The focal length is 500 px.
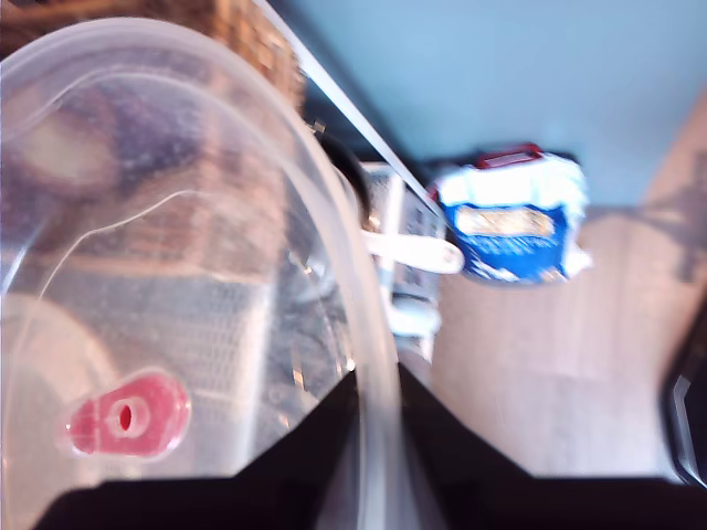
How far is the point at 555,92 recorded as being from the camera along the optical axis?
1.921ft

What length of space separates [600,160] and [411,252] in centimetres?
43.7

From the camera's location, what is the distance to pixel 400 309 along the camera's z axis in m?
0.832

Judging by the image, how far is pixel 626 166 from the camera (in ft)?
2.637

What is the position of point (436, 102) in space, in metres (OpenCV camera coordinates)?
(0.090, -0.220, 0.634)

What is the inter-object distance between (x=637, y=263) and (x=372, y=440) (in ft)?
3.621

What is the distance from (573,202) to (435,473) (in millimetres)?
827

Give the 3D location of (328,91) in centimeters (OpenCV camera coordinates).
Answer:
(-3.7, -18.0, 48.9)

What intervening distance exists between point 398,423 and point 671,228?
112.5 cm

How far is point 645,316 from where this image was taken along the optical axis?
3.428 ft

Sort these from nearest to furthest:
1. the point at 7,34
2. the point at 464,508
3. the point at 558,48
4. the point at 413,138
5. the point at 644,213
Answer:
the point at 464,508 → the point at 7,34 → the point at 558,48 → the point at 413,138 → the point at 644,213

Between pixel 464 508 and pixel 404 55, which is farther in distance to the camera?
pixel 404 55

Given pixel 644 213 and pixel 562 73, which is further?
pixel 644 213

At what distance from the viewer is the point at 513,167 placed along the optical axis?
0.768 m

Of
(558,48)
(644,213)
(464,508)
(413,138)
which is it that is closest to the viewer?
(464,508)

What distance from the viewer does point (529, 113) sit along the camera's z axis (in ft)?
2.116

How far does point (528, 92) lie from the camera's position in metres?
0.591

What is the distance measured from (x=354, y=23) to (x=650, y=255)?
2.791 feet

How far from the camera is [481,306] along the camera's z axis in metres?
1.135

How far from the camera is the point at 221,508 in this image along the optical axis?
2.13 inches

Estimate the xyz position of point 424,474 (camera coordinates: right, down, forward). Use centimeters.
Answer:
(1.0, 3.5, 8.7)

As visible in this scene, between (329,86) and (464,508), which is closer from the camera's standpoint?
(464,508)

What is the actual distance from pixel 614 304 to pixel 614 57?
685 mm
